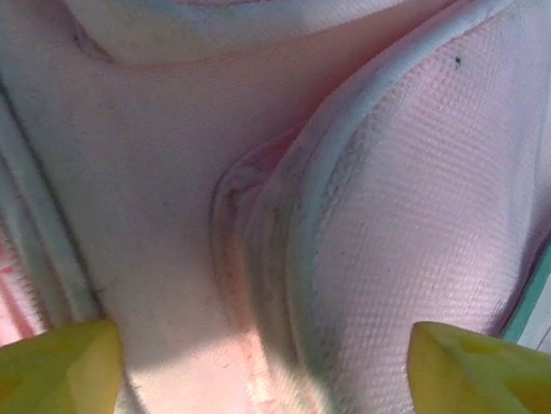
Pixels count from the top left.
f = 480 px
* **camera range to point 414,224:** 11 cm
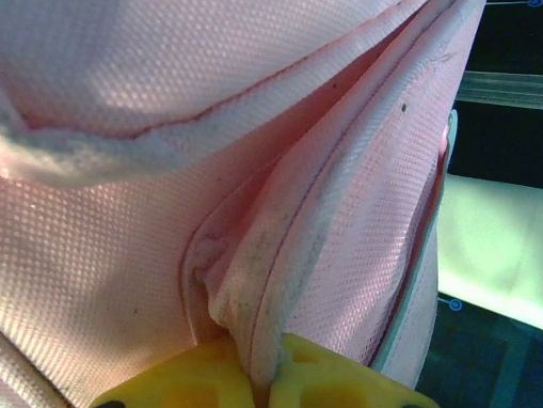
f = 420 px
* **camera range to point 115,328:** 8 cm
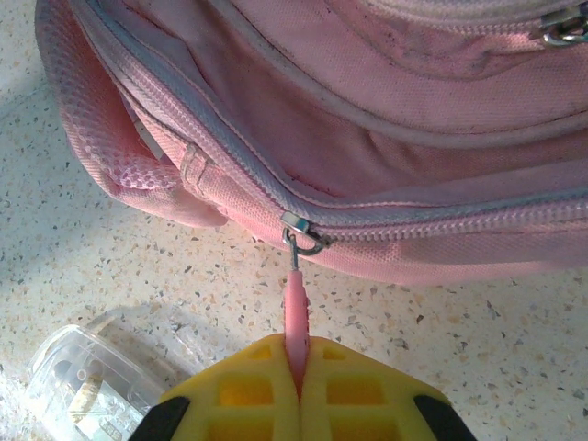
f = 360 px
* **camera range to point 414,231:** 8 cm
